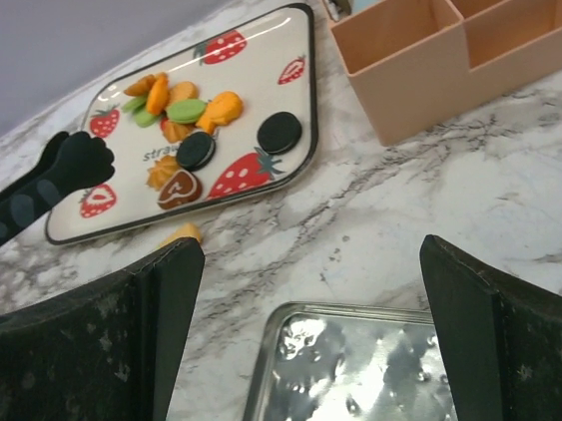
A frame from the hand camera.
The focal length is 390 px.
- Hey, quick one: is the brown heart cookie at (183, 189) or the silver foil tin at (340, 368) farther from the gripper's fingertips?
- The brown heart cookie
- where is the black round cookie at (281, 131) relative to the brown heart cookie at (183, 189) in camera left/right, up/down, forward/back terms? (in cm) A rough figure will do.
- Right by 10 cm / up by 6 cm / back by 2 cm
